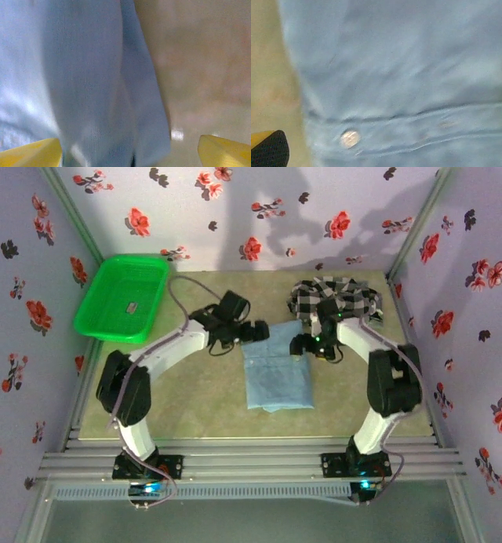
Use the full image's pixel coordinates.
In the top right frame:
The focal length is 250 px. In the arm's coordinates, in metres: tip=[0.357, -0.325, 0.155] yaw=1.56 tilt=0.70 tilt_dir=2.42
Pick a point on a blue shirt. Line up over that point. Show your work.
Blue shirt: at (412, 43)
Where the gripper would land: (344, 91)
Offset right in the picture ≈ 0.046 m
Offset up in the picture ≈ 0.034 m
Picture right, in the arm's axes = (cos(yaw), sin(yaw)) = (cos(1.56), sin(1.56)) = (0.011, 1.000)
Picture up, in the arm's axes = (-sin(yaw), cos(yaw)) = (-1.000, 0.011)
Move = offset right × picture right + offset up × picture up = 0.046 × (0.011, 1.000) + 0.034 × (-1.000, 0.011) = (-0.033, 0.046) m
Goal = tip + move = (0.357, -0.325) + (-0.033, 0.046) = (0.324, -0.279) m
Length of the move = √((-0.033)² + 0.046²) = 0.057 m
Lined up to begin with (within 0.02 m)? 0.057 ≥ 0.02, so no
